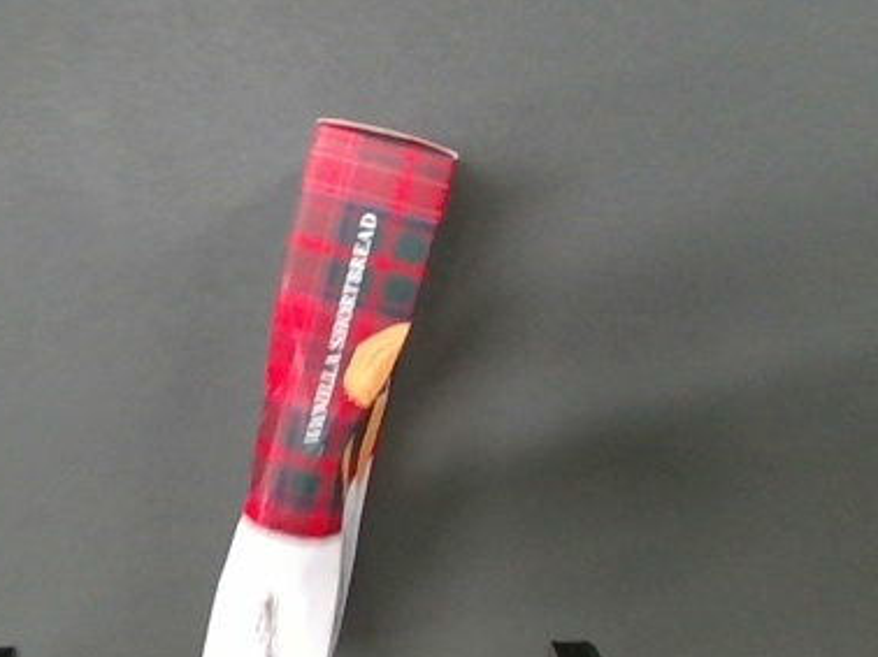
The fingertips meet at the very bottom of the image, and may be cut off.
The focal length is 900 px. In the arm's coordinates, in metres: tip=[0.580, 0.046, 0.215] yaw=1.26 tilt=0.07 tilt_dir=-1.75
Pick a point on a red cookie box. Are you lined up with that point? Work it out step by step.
Red cookie box: pixel (328, 423)
Spot straight below the gripper: (327, 481)
Error right in the image: about 0.001 m
Error up in the image: about 0.017 m
Image right, in the arm's axes = (cos(yaw), sin(yaw)) = (cos(1.26), sin(1.26)) = (0.306, 0.952)
Image up, in the arm's axes = (-sin(yaw), cos(yaw)) = (-0.952, 0.306)
Move = error right * image right + error up * image up = 0.001 * (0.306, 0.952) + 0.017 * (-0.952, 0.306) = (-0.016, 0.006) m
New position = tip + move = (0.580, 0.046) + (-0.016, 0.006) = (0.564, 0.052) m
Distance to move = sqrt((-0.016)^2 + 0.006^2) = 0.017 m
Lined up (within 0.02 m)? 0.017 < 0.02, so yes
